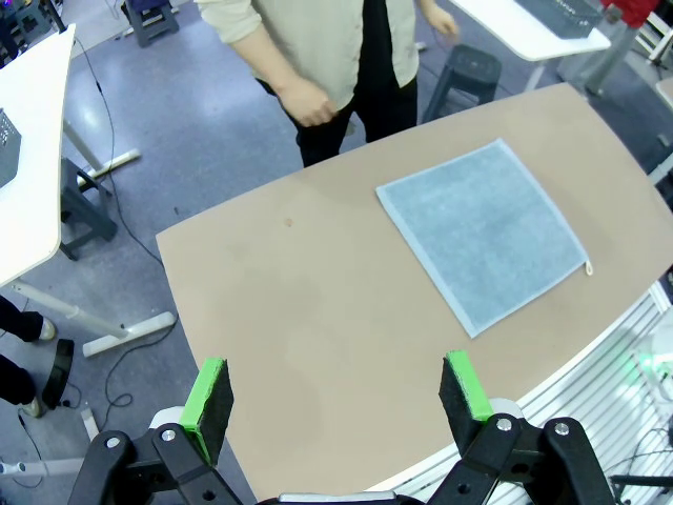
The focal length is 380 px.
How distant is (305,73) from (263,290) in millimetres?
480

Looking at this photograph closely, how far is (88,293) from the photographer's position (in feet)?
5.35

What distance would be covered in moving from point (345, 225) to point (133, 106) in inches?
83.20

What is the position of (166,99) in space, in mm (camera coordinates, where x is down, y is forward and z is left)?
(-1007, 2095, 1057)

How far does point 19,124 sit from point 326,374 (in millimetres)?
1258

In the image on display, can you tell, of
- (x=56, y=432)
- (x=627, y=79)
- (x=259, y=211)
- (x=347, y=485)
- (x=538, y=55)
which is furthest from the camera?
(x=627, y=79)

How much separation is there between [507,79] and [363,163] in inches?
79.38

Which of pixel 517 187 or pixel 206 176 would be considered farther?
pixel 206 176

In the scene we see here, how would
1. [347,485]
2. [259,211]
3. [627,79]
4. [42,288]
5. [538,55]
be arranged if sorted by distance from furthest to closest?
[627,79] > [42,288] > [538,55] > [259,211] > [347,485]

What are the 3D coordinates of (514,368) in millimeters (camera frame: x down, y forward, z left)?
(197, 620, -326)

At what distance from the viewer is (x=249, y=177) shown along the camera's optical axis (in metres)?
1.85

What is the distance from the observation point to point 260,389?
612mm

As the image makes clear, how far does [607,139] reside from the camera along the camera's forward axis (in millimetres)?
835

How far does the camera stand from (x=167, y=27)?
2.35m

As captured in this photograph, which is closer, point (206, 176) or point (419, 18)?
point (206, 176)

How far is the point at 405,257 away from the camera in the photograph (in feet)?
2.31

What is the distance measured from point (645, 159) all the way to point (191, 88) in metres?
3.05

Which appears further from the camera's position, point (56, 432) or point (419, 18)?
point (419, 18)

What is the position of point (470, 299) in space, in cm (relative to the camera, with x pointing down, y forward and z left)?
(7.3, 67.1, -25.0)

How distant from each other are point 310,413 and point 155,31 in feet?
9.73

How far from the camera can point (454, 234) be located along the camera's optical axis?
72.1 cm

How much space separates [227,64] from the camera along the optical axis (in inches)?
86.43

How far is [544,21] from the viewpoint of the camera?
1.04 metres
